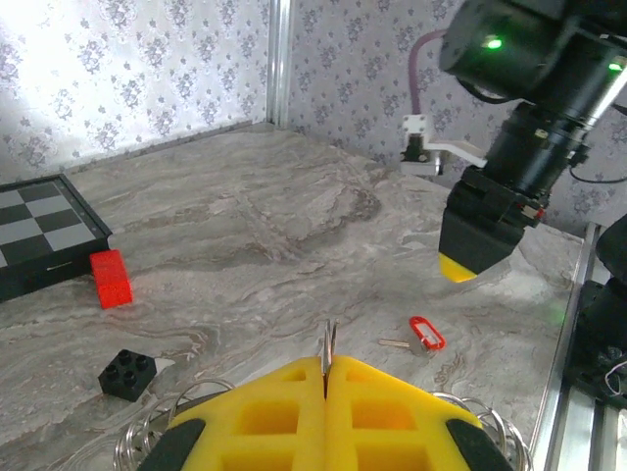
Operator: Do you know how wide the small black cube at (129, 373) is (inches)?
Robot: 1.4 inches.
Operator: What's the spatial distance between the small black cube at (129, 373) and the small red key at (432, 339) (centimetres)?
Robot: 28.7 centimetres.
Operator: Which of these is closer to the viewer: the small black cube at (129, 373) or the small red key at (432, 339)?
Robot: The small black cube.
